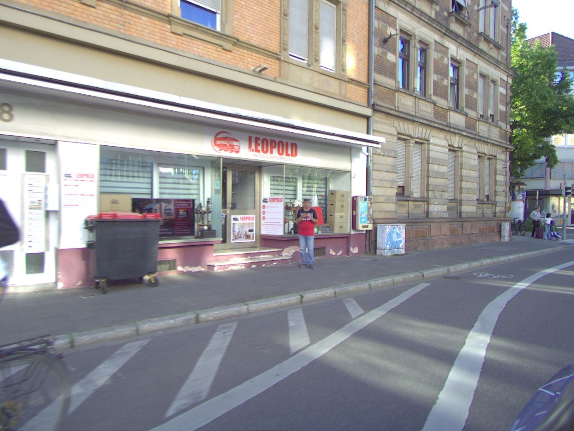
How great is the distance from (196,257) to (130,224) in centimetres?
214

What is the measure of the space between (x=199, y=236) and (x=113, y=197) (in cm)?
198

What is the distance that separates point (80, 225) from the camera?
6260mm

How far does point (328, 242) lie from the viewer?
10771 millimetres

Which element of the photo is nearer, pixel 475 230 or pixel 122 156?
pixel 122 156

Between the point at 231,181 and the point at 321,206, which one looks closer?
the point at 231,181

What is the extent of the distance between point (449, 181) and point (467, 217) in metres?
1.72

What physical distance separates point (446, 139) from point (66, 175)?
1378 cm

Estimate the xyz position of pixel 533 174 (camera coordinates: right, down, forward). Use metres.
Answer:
(26.25, -4.21, 39.81)

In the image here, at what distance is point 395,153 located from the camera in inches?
499

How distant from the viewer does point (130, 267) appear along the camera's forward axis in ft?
20.2

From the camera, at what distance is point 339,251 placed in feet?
36.5

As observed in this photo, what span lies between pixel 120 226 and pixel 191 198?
218cm

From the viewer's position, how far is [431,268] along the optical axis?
9.41 m

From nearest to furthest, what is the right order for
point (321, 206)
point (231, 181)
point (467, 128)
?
point (231, 181)
point (321, 206)
point (467, 128)

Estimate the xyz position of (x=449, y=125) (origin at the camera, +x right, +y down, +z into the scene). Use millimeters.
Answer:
(6443, -3437, 14637)

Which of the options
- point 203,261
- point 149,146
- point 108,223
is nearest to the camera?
point 108,223

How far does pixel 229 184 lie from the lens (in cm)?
935

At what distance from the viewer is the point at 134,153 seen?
25.1ft

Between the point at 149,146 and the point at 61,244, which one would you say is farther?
the point at 149,146

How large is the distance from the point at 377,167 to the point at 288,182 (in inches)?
127

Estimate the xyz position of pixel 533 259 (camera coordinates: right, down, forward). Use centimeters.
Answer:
(797, 138, 1215)

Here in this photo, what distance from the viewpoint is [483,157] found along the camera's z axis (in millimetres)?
17766
